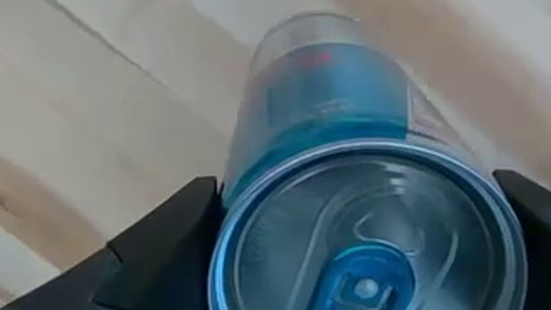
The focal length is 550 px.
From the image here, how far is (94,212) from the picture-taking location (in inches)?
12.55

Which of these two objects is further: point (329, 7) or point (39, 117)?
point (39, 117)

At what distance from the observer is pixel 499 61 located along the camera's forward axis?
263 mm

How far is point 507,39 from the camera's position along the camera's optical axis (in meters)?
0.258

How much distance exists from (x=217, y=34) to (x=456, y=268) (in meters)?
0.208

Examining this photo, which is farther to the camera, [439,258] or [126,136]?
[126,136]

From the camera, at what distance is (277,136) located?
0.089 metres

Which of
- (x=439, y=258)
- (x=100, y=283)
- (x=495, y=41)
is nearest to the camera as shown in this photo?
(x=100, y=283)

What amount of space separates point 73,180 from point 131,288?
26.4 cm

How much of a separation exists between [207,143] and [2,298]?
0.171 m

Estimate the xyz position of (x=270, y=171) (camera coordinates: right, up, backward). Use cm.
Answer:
(-0.1, -0.2, -8.2)

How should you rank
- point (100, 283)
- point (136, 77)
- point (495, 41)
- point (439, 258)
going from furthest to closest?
point (136, 77), point (495, 41), point (439, 258), point (100, 283)

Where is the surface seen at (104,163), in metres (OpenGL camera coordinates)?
(-0.094, -0.004, -0.306)

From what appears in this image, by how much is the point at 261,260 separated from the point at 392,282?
0.068ft

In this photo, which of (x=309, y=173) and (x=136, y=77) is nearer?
(x=309, y=173)

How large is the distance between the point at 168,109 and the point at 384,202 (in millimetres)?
220

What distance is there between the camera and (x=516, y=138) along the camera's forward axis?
276 millimetres

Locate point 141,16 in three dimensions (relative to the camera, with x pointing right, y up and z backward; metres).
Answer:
(-0.067, 0.070, -0.273)

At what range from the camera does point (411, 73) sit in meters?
0.269

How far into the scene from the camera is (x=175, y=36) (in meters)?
0.275

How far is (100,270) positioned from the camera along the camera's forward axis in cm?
7.0

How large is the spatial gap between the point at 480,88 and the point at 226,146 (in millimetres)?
133

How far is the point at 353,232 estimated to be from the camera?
0.282 feet
